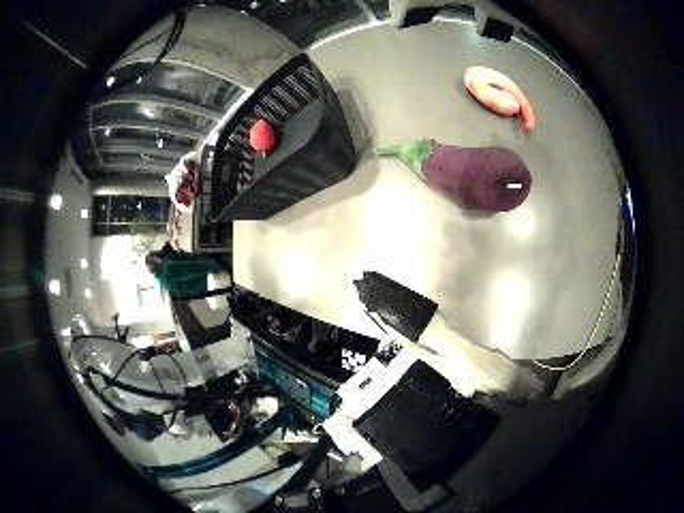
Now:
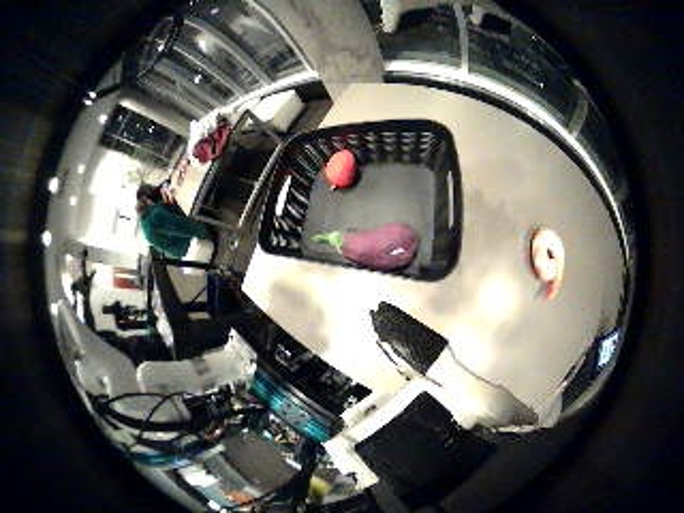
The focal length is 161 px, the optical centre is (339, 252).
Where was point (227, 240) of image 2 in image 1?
hidden
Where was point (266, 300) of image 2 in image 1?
[249, 280]
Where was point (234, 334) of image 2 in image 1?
[232, 322]
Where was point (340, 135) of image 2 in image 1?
[248, 112]
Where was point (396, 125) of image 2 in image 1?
[274, 79]
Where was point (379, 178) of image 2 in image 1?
[293, 126]
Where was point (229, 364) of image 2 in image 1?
[230, 348]
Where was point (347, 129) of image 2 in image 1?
[248, 105]
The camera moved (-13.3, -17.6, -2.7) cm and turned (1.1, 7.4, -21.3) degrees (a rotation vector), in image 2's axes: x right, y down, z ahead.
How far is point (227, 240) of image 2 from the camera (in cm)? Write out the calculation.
In image 1: hidden, so can't triangulate
Depth by eye ≈ 164.4 cm
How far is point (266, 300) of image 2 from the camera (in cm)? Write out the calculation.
In image 1: (249, 280)
Lens distortion: too large to triangulate
Depth by eye ≈ 46.1 cm
